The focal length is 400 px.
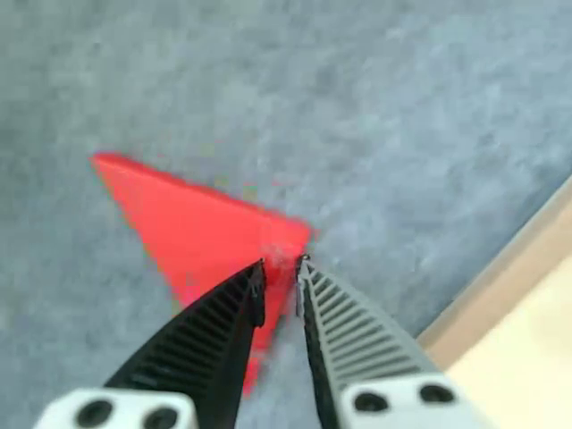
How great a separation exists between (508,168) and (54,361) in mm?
177

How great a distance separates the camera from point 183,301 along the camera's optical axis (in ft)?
0.469

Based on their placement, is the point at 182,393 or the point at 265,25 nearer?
the point at 182,393

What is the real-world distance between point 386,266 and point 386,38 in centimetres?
6.7

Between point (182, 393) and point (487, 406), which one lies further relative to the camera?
point (487, 406)

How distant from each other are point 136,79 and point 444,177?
0.316 ft

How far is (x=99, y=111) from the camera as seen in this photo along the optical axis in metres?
0.127

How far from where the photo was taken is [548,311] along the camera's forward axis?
12.4cm

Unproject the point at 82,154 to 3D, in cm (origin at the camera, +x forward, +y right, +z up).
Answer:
(13.3, -6.7, 2.0)

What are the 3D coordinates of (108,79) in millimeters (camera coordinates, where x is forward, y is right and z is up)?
(124, -54, 41)

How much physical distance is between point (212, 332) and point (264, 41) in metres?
0.079

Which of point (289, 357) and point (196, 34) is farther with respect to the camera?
point (289, 357)

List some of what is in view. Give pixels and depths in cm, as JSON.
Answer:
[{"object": "red triangle", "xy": [192, 219], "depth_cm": 12.9}, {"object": "grey carpet", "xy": [375, 108], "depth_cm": 11.5}]

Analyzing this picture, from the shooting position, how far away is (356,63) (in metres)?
0.112

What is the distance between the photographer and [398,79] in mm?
111

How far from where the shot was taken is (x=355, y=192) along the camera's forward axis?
12.3 centimetres

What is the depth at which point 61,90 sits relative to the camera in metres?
0.127

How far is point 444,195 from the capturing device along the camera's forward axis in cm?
12.0
